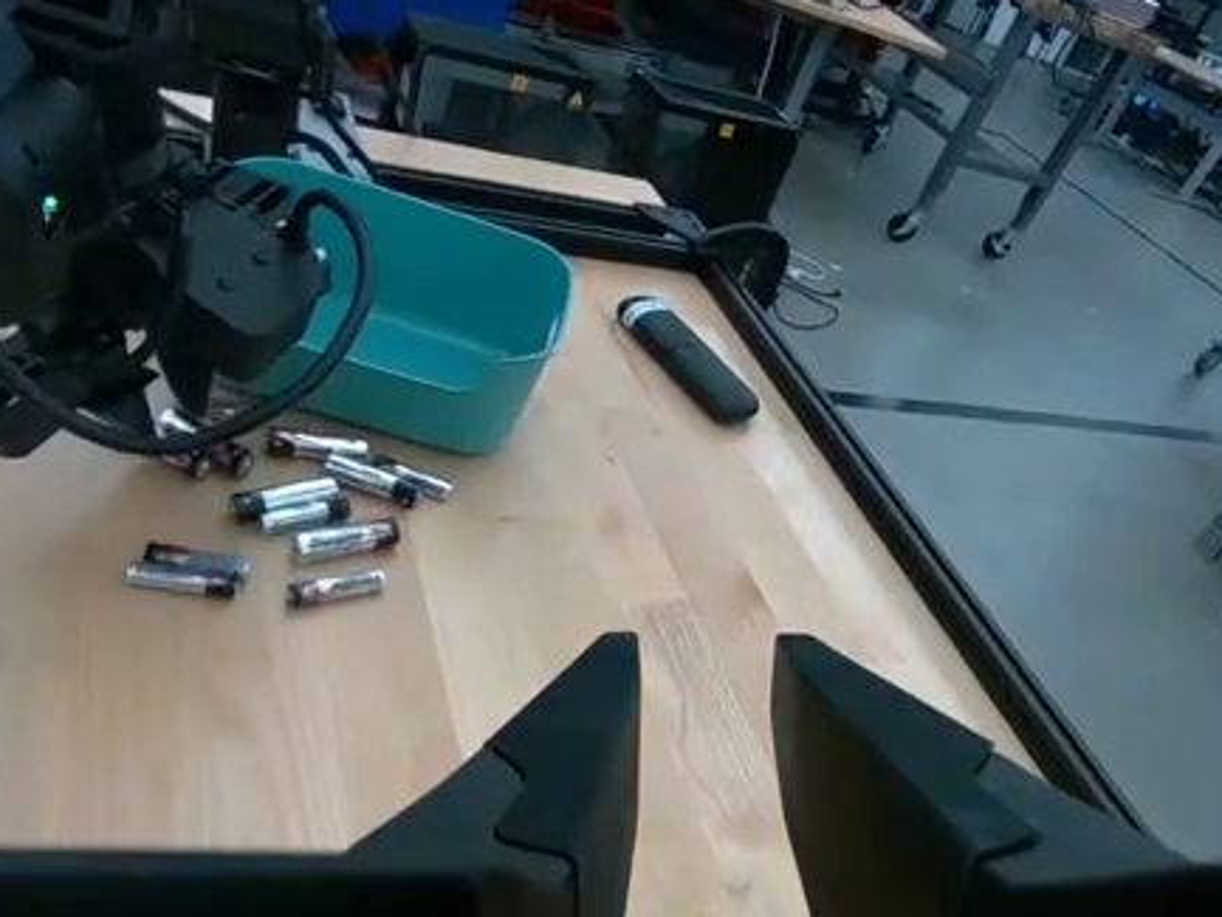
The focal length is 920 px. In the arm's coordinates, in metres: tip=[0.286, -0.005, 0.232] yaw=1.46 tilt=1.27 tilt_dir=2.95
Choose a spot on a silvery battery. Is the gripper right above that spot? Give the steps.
Silvery battery: at (371, 537)
Going straight down, the gripper lands: below the picture
Error right in the picture ≈ -0.076 m
Error up in the picture ≈ 0.256 m
Picture right, in the arm's axes = (cos(yaw), sin(yaw)) = (cos(1.46), sin(1.46)) = (0.111, 0.994)
Picture up, in the arm's axes = (-sin(yaw), cos(yaw)) = (-0.994, 0.111)
Move = error right × picture right + error up × picture up = -0.076 × (0.111, 0.994) + 0.256 × (-0.994, 0.111) = (-0.263, -0.047) m
Target = tip + move = (0.286, -0.005) + (-0.263, -0.047) = (0.023, -0.052) m
Length of the move = √((-0.263)² + (-0.047)²) = 0.267 m
Lined up (within 0.02 m)? 0.267 ≥ 0.02, so no
